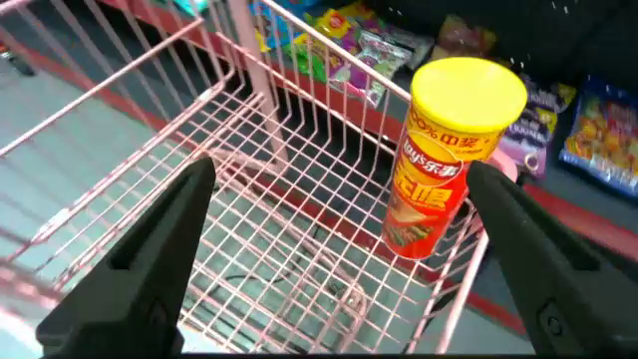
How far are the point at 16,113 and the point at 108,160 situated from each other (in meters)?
0.438

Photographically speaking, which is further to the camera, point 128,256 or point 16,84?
point 16,84

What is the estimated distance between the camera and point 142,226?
0.089m

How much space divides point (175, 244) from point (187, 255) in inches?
0.42

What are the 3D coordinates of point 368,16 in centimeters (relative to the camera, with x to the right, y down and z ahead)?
(10.3, -38.6, 71.9)

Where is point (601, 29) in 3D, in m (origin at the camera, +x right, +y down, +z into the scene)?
(0.505, -0.289, 0.583)

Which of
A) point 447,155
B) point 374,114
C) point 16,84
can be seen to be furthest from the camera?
point 16,84

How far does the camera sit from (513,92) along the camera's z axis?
205mm

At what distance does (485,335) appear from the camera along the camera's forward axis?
893 mm

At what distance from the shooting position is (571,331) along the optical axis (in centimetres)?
7.5

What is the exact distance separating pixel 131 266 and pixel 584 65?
0.837 meters

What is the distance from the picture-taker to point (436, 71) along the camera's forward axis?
0.217m

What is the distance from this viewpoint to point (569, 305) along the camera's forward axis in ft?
0.246

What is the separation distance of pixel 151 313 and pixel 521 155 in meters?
0.624

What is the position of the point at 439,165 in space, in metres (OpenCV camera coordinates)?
(0.082, -0.016, 0.226)

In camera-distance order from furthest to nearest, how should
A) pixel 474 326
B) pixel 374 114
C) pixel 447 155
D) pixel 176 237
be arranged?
pixel 474 326 > pixel 374 114 > pixel 447 155 > pixel 176 237

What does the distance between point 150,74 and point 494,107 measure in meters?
1.181

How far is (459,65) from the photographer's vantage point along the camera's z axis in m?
0.219

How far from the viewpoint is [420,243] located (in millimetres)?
320

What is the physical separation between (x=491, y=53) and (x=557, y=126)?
212 mm

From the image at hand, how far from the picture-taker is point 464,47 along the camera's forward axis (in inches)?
27.66

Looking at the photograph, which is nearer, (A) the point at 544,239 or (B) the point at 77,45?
(A) the point at 544,239

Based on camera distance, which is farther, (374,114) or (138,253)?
(374,114)
